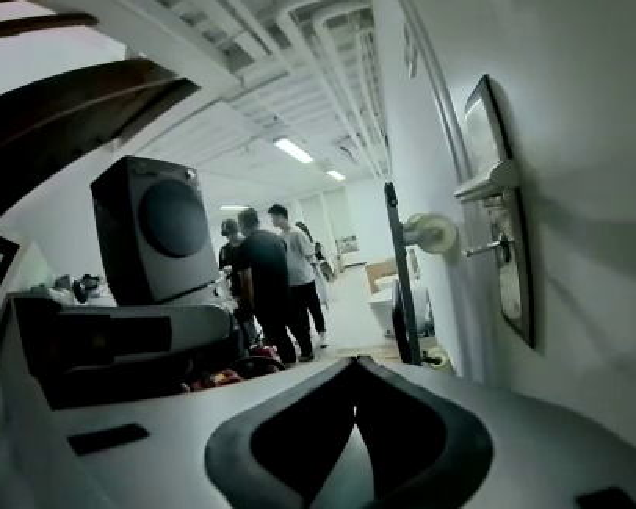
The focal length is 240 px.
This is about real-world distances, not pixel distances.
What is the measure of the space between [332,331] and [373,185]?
3105 mm

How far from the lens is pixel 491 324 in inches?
15.07

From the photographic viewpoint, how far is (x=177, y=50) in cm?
112.1

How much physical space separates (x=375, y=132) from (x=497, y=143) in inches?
134.03

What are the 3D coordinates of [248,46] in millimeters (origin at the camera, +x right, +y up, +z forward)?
(-506, 1335, 1224)

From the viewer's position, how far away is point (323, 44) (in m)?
1.25

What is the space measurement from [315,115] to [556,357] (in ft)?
10.71

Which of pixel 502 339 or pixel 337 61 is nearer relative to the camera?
pixel 502 339

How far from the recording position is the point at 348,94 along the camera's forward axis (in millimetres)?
1946

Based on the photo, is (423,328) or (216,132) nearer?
(423,328)

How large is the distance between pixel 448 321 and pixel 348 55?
204.3cm

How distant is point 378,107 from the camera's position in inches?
95.35

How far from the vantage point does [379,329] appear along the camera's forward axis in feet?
8.45

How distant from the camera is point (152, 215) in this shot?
121.6cm

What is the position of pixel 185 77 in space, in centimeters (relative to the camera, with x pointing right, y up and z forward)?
(-101.0, 125.0, 139.0)

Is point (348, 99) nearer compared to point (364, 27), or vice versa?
point (364, 27)

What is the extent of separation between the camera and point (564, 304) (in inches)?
5.82

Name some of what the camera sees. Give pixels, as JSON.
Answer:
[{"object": "key", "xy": [486, 251]}]
